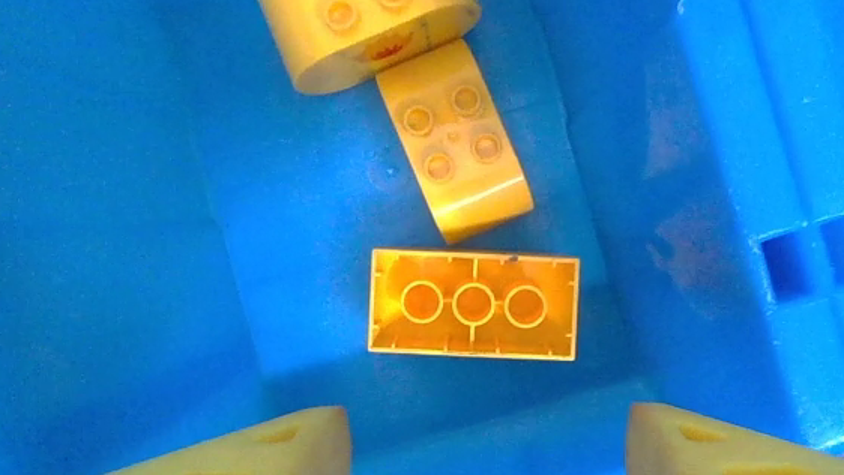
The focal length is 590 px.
Looking at the frame, which way is the yellow lego at (437, 302) from the blue tray at (702, 95), up or down? Format: JSON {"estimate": "down"}
To get to the yellow lego at (437, 302), must the blue tray at (702, 95) move right or left in the picture? Format: JSON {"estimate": "left"}
Does the yellow lego at (437, 302) span less than 6 centimetres in width? Format: JSON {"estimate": true}
In terms of distance from the camera, is the blue tray at (702, 95) closer or farther than the yellow lego at (437, 302)? Format: JSON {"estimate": "closer"}
